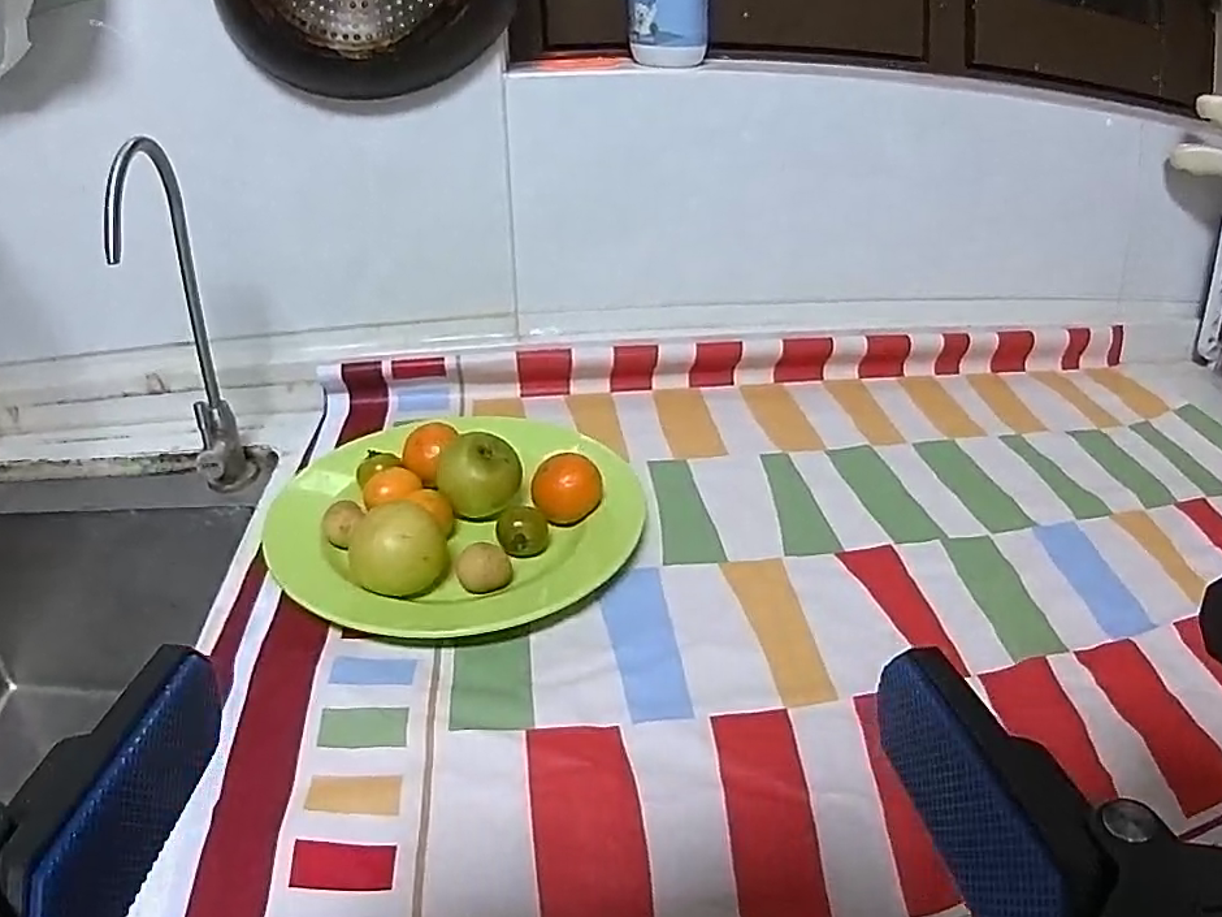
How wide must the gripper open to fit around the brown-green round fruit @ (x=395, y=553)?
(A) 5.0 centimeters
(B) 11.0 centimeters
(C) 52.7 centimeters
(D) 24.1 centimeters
(A) 5.0 centimeters
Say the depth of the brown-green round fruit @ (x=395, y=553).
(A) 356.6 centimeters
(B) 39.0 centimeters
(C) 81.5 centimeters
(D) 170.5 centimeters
(B) 39.0 centimeters
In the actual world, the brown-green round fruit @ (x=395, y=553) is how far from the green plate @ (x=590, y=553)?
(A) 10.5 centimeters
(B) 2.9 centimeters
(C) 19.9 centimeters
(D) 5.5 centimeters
(A) 10.5 centimeters
